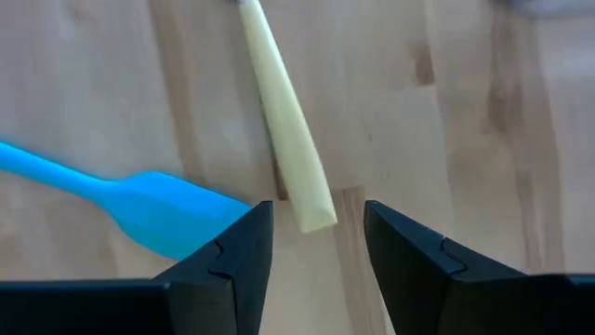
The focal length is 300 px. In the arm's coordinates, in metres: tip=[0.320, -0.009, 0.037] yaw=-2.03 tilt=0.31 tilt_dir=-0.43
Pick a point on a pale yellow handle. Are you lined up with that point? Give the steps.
Pale yellow handle: at (298, 159)
Going straight down, the gripper lands at: (320, 202)
Offset right in the picture ≈ -0.010 m
Offset up in the picture ≈ 0.020 m
Picture right, in the arm's axes = (cos(yaw), sin(yaw)) = (cos(-2.03), sin(-2.03)) = (-0.443, -0.896)
Picture up, in the arm's axes = (-sin(yaw), cos(yaw)) = (0.896, -0.443)
Move = offset right × picture right + offset up × picture up = -0.010 × (-0.443, -0.896) + 0.020 × (0.896, -0.443) = (0.022, 0.000) m
Goal = tip + move = (0.320, -0.009) + (0.022, 0.000) = (0.342, -0.009) m
Distance to move = √(0.022² + 0.000²) = 0.022 m
Lined up (within 0.02 m)? 0.022 ≥ 0.02, so no
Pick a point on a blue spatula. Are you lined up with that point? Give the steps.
Blue spatula: at (172, 214)
Going straight down, the gripper lands at: (320, 202)
Offset right in the picture ≈ -0.070 m
Offset up in the picture ≈ -0.007 m
Picture right, in the arm's axes = (cos(yaw), sin(yaw)) = (cos(-2.03), sin(-2.03)) = (-0.443, -0.896)
Picture up, in the arm's axes = (-sin(yaw), cos(yaw)) = (0.896, -0.443)
Move = offset right × picture right + offset up × picture up = -0.070 × (-0.443, -0.896) + (-0.007) × (0.896, -0.443) = (0.025, 0.066) m
Goal = tip + move = (0.320, -0.009) + (0.025, 0.066) = (0.345, 0.057) m
Distance to move = √(0.025² + 0.066²) = 0.071 m
Lined up (within 0.02 m)? 0.071 ≥ 0.02, so no
